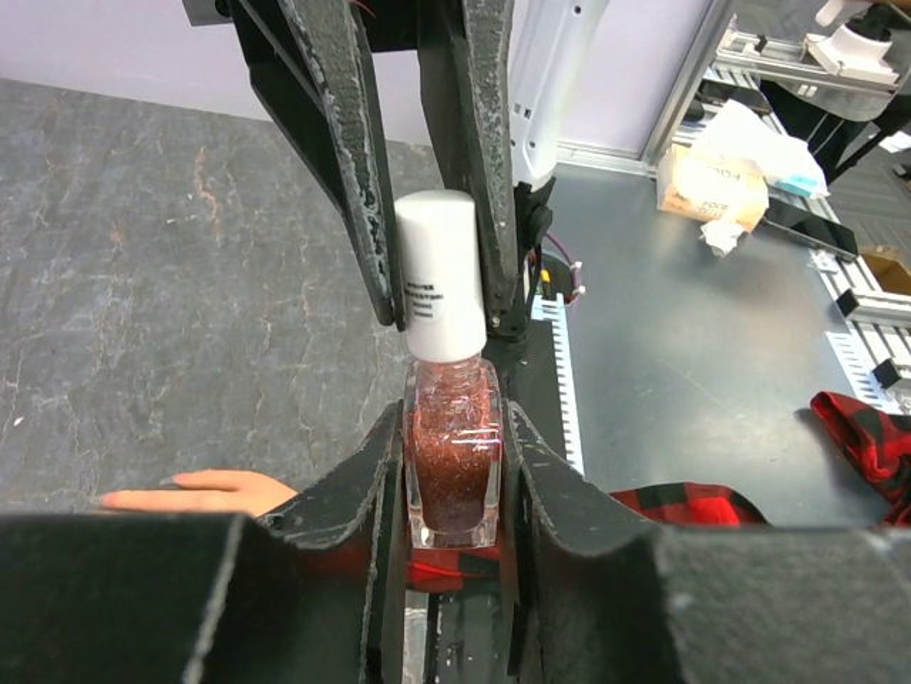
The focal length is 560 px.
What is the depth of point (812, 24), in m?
1.228
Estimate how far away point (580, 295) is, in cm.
65.4
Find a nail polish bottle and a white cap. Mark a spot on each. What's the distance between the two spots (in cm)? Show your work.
Nail polish bottle: at (453, 412), depth ~ 11.1 cm
White cap: at (437, 234), depth ~ 9.7 cm
Offset across the image ~ 3.3 cm
Depth offset = 11.1 - 9.7 = 1.4 cm
Straight-line distance = sqrt(offset across the image**2 + depth offset**2) = sqrt(3.3**2 + 1.4**2) = 3.6 cm
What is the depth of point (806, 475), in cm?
54.9
